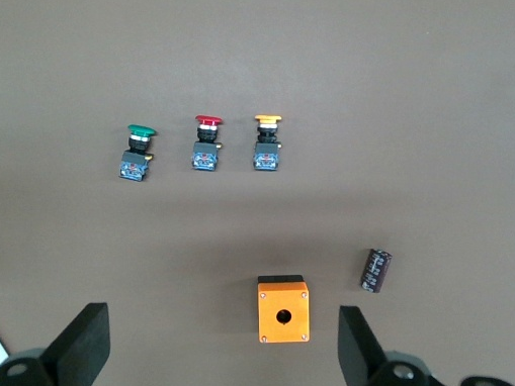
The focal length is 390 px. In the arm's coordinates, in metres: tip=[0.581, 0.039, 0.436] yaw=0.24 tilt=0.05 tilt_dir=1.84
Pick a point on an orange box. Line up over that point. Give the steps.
Orange box: pixel (283, 295)
Going straight down, the gripper lands at: (244, 192)
Gap right in the picture ≈ 0.056 m
Gap up in the picture ≈ -0.142 m
Picture right, in the arm's axes = (cos(yaw), sin(yaw)) = (cos(0.24), sin(0.24)) = (0.971, 0.238)
Picture up, in the arm's axes = (-sin(yaw), cos(yaw)) = (-0.238, 0.971)
Move = gap right · picture right + gap up · picture up = 0.056 · (0.971, 0.238) + (-0.142) · (-0.238, 0.971) = (0.088, -0.125) m
Goal = tip + move = (0.581, 0.039) + (0.088, -0.125) = (0.669, -0.086) m
Distance to move = √(0.088² + (-0.125)²) = 0.153 m
Lined up before the move (within 0.02 m)? 0.153 ≥ 0.02, so no
